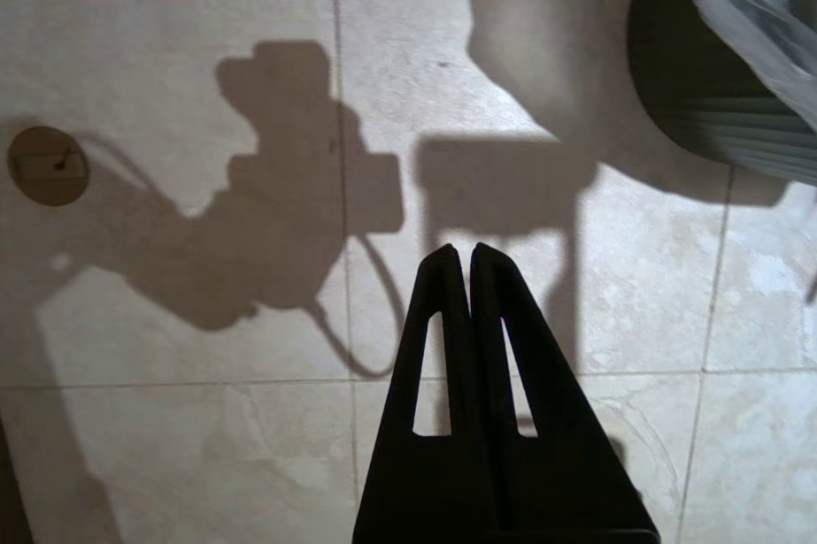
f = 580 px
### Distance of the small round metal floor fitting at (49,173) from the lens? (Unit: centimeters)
about 43.6 cm

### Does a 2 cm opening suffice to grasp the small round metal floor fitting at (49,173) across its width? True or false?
false

